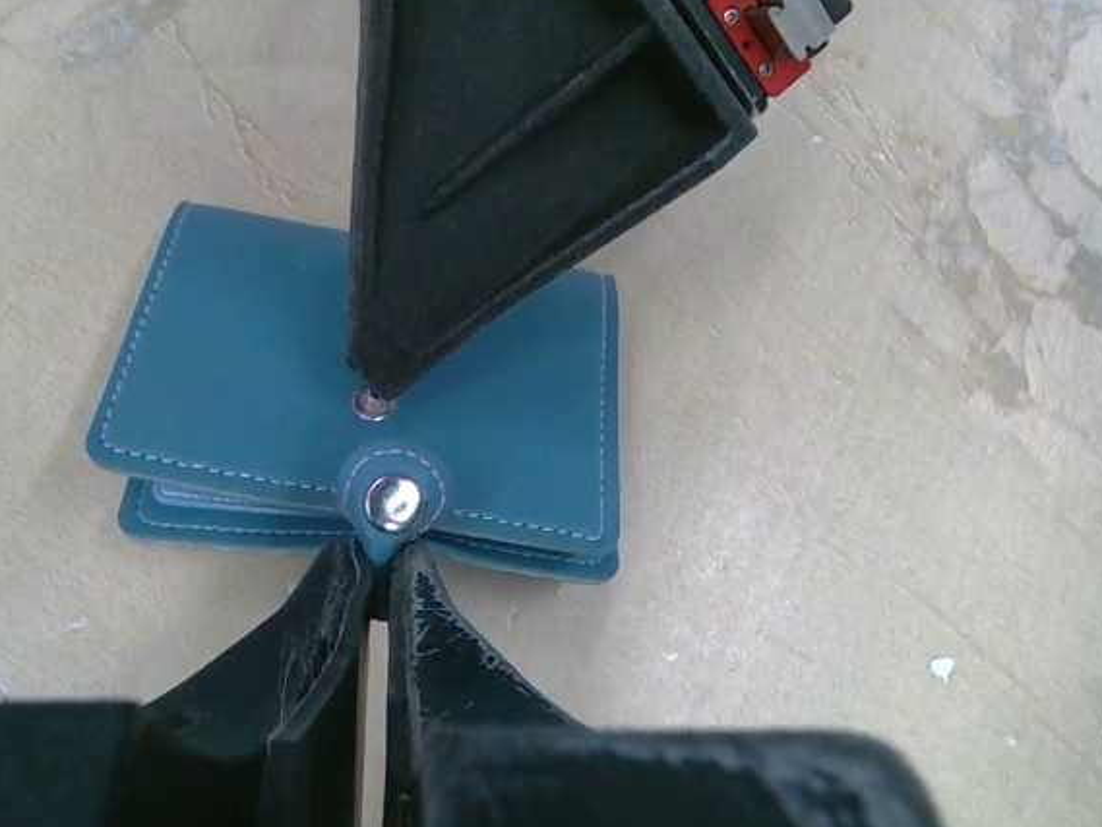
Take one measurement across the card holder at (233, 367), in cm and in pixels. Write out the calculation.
Physical span ~ 10.3 cm
Opposite edges: (114, 366), (619, 416)
Span in the image = sqrt((619 - 114)**2 + (416 - 366)**2) = 507 px
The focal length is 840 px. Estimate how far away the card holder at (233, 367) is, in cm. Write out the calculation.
Depth = focal length * physical span / span in the image = 840 * 10.3 / 507 = 17.1 cm
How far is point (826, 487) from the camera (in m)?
0.204
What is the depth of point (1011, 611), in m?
0.201
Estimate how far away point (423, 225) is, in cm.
14.4
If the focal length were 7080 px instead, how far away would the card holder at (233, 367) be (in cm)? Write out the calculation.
Depth = focal length * physical span / span in the image = 7080 * 10.3 / 507 = 143.8 cm
